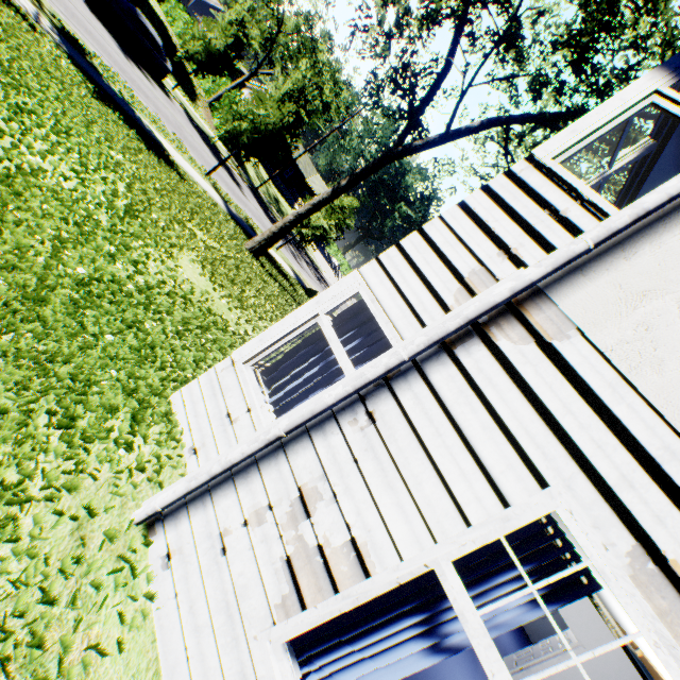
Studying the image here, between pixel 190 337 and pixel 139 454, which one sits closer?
pixel 139 454

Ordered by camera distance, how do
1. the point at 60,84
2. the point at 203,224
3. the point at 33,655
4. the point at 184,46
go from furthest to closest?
the point at 184,46 > the point at 203,224 > the point at 60,84 > the point at 33,655

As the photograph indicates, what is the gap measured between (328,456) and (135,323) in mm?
3113

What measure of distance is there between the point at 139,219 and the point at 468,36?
51.2 feet

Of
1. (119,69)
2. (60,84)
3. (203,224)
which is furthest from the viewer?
(119,69)

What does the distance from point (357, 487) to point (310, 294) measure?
75.9ft

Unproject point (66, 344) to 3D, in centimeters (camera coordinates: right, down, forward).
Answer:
(-245, 4, 304)

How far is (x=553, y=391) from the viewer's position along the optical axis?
2006 mm

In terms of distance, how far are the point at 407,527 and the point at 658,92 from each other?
4075mm

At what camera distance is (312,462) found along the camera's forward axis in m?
2.40

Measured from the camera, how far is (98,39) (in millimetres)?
14906

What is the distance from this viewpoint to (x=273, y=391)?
368 cm

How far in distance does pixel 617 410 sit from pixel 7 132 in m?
7.32

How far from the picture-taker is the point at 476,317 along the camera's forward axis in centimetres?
220

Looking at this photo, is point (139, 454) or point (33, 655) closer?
point (33, 655)

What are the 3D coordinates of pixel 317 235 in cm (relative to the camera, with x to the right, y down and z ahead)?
(-153, -703, 2284)

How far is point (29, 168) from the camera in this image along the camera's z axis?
4430 mm

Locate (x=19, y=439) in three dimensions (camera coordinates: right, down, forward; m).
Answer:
(-2.13, 0.66, 2.27)

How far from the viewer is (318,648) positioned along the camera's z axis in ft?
7.38

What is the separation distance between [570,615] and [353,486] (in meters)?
10.9

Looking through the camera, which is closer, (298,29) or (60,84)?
(60,84)

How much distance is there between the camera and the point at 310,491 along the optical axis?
234 cm

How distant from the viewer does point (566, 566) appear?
2.01m
